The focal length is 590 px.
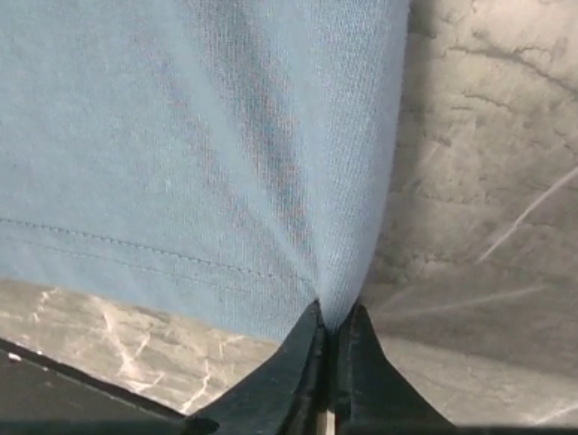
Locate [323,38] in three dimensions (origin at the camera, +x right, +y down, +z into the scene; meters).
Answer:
(0.006, -0.030, 0.100)

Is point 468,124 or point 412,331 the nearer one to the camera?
point 468,124

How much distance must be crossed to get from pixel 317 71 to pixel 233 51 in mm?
19

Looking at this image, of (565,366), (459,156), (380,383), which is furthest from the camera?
(565,366)

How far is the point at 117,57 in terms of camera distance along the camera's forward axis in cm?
12.9

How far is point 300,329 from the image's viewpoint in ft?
0.396

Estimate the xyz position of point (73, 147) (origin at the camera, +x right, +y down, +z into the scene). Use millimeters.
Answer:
(-52, -17, 151)

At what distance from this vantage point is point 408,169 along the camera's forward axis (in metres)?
0.118

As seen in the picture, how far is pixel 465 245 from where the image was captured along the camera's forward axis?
123 millimetres

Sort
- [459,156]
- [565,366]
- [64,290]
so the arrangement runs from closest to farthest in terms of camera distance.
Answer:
1. [459,156]
2. [565,366]
3. [64,290]

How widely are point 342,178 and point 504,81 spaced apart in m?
0.035

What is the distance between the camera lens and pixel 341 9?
96 millimetres

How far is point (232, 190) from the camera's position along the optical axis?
5.41 inches

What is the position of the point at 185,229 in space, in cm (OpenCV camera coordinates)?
(-2.5, 0.3, 15.2)

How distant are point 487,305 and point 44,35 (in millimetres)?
114

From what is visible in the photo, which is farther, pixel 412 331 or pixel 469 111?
pixel 412 331

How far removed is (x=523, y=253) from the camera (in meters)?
0.118

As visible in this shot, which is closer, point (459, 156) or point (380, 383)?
point (380, 383)

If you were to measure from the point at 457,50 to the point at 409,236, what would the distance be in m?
0.044

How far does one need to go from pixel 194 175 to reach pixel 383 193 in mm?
46

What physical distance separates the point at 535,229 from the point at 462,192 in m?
0.017

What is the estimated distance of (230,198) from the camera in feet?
0.456

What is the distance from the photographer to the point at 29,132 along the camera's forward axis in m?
0.153
